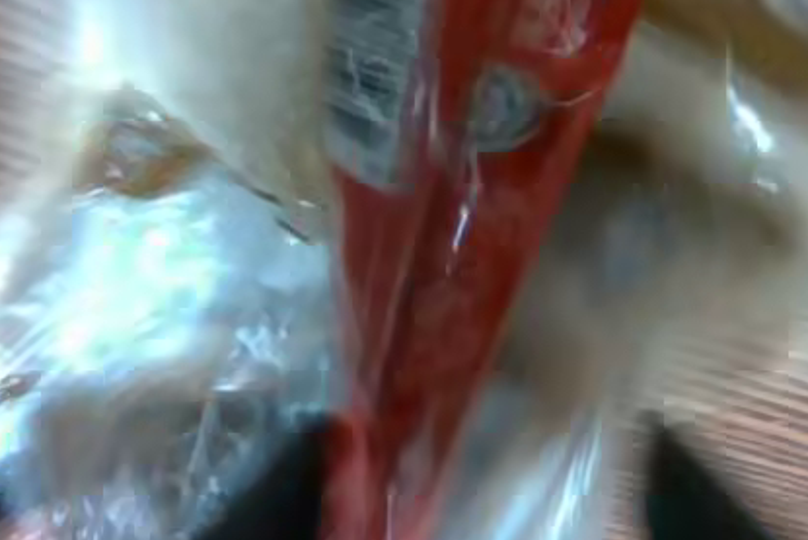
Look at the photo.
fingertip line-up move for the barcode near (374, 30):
left: 1.7 cm; up: 5.5 cm
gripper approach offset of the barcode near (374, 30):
3.8 cm
